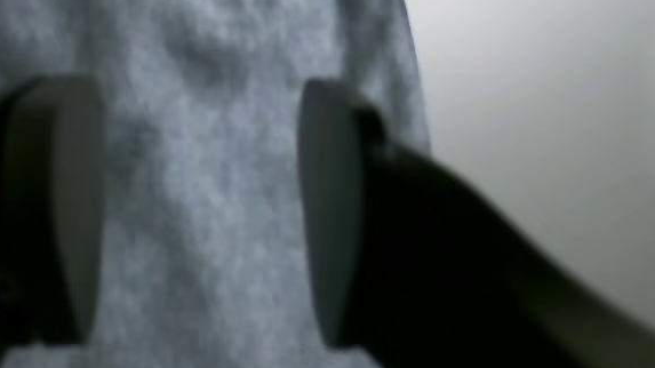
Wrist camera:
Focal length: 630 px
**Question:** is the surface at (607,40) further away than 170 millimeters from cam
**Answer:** Yes

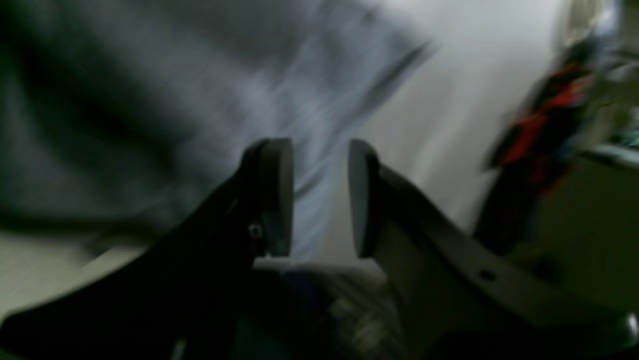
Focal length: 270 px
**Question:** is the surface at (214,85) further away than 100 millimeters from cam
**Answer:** Yes

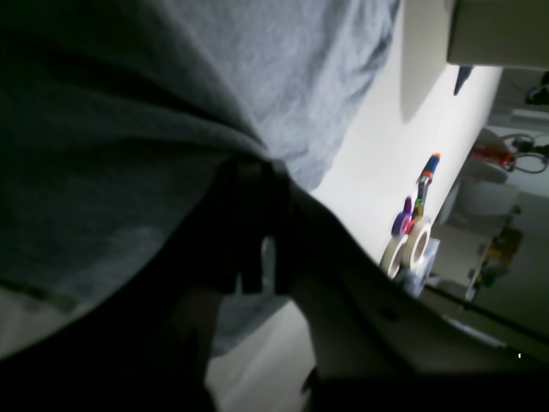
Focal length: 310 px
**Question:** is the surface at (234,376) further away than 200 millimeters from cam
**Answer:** Yes

